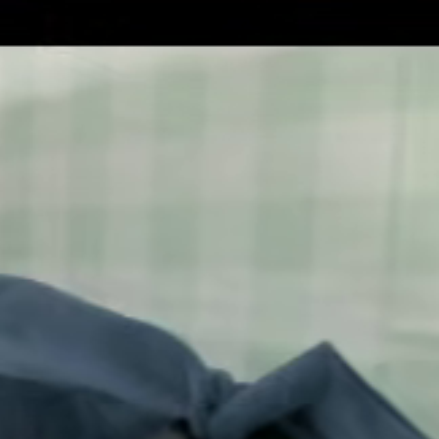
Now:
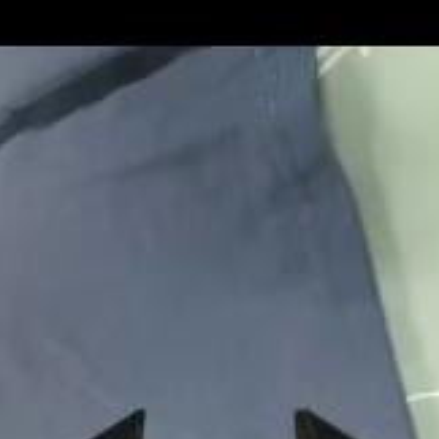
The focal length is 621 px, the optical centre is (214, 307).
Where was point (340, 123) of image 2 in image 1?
out of view
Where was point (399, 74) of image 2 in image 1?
out of view
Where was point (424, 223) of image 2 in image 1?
out of view
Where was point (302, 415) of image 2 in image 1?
on the gripper
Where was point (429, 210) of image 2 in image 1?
out of view
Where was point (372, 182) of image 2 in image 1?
out of view
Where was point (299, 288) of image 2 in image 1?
out of view
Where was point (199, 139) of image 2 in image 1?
out of view
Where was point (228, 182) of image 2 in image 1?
out of view
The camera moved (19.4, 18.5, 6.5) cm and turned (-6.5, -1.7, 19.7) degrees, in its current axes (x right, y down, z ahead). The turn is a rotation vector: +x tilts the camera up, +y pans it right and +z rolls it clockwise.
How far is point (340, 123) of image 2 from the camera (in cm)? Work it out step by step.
Same point in image 1: out of view, so can't triangulate
Depth ≈ 20.7 cm
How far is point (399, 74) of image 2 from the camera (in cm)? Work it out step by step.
Same point in image 1: out of view, so can't triangulate
Depth ≈ 19.2 cm
